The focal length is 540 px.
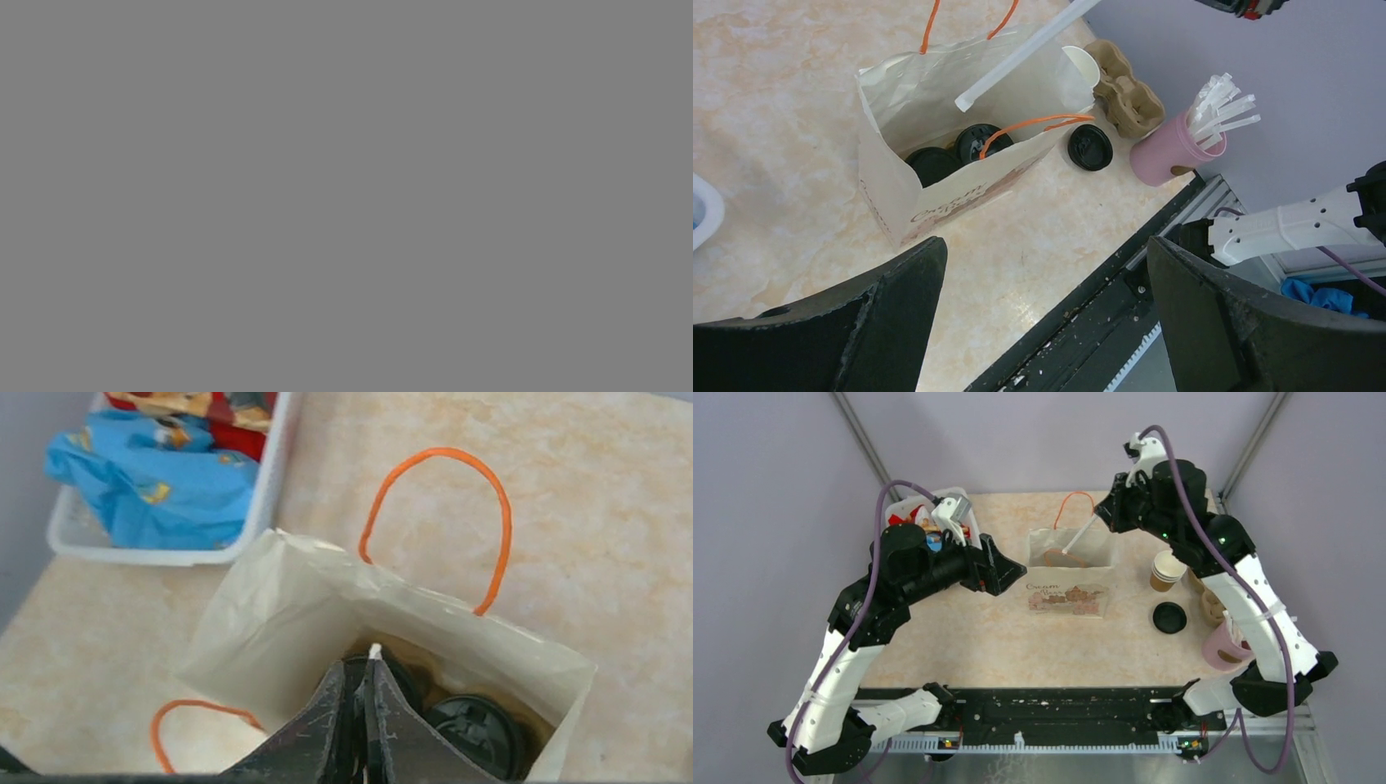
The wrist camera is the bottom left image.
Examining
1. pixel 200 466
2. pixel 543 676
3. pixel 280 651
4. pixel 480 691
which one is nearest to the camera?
pixel 543 676

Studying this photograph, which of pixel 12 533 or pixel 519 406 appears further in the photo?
pixel 12 533

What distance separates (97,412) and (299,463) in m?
0.24

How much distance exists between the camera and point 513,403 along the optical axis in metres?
0.64

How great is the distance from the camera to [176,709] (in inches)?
24.75

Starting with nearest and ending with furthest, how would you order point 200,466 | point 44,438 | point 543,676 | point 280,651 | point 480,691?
point 543,676, point 280,651, point 480,691, point 200,466, point 44,438

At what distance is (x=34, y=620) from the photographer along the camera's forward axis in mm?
738

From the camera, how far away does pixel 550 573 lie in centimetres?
55.8

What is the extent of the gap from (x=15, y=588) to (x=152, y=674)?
1.003 ft

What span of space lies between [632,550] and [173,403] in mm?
535

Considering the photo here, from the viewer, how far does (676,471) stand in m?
0.56

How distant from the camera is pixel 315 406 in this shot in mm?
732

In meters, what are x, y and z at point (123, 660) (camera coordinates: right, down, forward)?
(-0.271, 0.089, 0.674)

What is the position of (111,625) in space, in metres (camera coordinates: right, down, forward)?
(-0.297, 0.048, 0.699)

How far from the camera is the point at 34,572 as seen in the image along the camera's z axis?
2.623 ft

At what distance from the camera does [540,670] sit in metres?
0.34

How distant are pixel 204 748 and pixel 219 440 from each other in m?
0.36

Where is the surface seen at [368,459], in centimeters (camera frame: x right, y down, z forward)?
(2.7, -16.0, 67.6)

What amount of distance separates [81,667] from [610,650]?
0.61 meters

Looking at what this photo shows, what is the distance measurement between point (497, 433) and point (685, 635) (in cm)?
30.3

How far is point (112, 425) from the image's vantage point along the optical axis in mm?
603

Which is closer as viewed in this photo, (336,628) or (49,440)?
(336,628)
